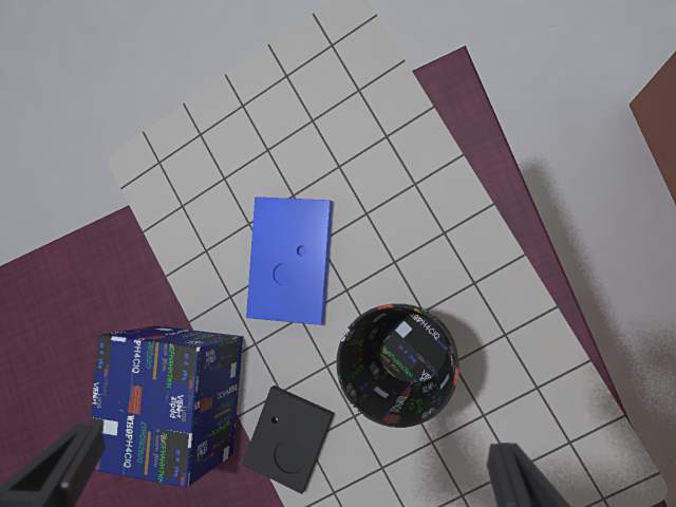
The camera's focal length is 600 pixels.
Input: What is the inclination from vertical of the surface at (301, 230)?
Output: 90°
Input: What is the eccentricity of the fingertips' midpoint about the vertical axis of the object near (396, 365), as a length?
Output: 1.8 cm
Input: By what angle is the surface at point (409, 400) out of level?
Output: 83°
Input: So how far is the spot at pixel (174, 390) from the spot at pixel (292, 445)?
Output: 10.7 cm
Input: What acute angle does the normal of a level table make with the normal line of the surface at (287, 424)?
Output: 0°
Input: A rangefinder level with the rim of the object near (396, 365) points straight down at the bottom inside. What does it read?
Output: 8.5 cm
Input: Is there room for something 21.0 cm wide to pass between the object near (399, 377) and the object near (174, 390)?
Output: no
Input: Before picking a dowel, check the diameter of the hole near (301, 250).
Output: 0.8 cm
